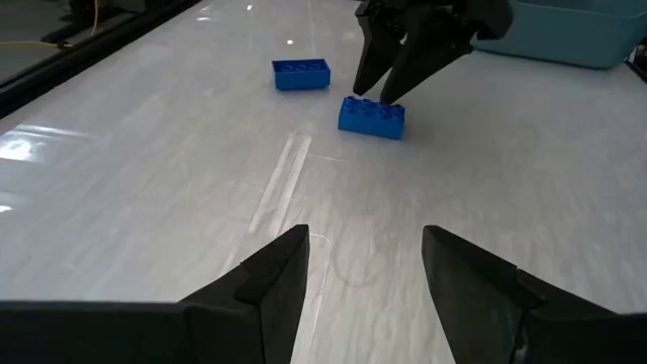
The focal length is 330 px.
What's the camera's distance to the blue brick at x=369, y=117? approx. 32.2 cm
distance from the blue brick at x=369, y=117 to the blue bin at x=584, y=33? approx. 38.0 cm
The blue brick at x=369, y=117 — how wide is it in reality? approx. 3.2 cm
If you measured the blue brick at x=369, y=117 with a tape, what would you get along its longest side? approx. 6.3 cm
Along the viewing direction, how far away is the blue bin at x=584, y=33? approx. 45.8 cm
